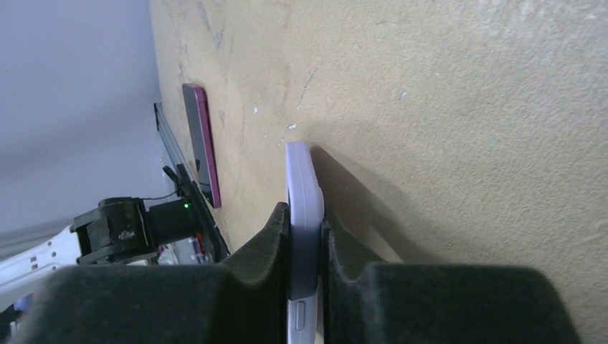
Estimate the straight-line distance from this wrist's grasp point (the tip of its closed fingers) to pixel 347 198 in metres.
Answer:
0.02

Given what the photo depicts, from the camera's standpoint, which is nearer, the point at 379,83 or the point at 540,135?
the point at 540,135

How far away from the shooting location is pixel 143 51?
557mm

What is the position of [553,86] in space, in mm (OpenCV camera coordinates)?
(61, -23, 77)

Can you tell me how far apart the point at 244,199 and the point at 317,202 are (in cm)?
19.1

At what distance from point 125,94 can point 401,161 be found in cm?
62.6

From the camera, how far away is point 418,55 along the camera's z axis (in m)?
0.11

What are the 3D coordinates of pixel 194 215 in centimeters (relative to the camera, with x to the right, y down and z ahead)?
(-17.2, 5.7, 46.3)

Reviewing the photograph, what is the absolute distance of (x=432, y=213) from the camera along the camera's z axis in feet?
0.38

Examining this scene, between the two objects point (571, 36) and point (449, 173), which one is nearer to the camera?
point (571, 36)

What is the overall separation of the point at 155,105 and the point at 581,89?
27.13 inches

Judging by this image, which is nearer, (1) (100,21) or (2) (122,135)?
(1) (100,21)

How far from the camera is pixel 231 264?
0.08 meters

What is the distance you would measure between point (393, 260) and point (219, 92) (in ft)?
0.76

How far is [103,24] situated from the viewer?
0.50 m

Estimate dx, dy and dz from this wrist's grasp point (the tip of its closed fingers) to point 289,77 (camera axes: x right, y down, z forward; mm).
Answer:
(-10, -73, 32)

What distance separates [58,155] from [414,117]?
71.4cm

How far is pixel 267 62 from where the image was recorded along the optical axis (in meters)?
0.20

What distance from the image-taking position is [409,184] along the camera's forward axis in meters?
0.12

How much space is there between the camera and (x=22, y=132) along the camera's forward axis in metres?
0.54

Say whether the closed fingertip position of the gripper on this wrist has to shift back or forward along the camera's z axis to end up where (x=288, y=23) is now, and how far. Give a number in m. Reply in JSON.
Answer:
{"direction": "forward", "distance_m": 0.021}

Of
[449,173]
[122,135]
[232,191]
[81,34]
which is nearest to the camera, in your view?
[449,173]

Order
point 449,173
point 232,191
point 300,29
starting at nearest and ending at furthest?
point 449,173, point 300,29, point 232,191

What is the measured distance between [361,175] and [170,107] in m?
0.48

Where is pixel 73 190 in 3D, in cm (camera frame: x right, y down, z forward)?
(-50.3, 2.8, 65.5)

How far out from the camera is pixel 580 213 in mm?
78

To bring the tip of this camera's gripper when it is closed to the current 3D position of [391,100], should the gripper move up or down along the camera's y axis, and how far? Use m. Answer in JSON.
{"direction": "up", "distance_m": 0.045}
